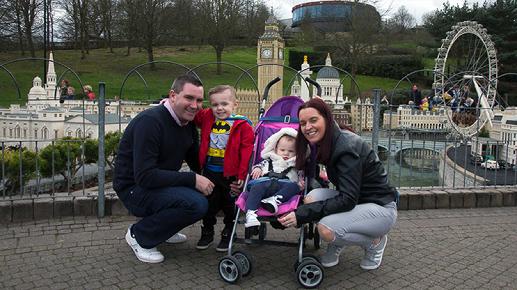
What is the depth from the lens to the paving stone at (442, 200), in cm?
521.9
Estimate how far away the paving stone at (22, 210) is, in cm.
430.9
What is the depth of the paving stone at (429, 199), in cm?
519.1
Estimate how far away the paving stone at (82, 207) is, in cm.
453.1
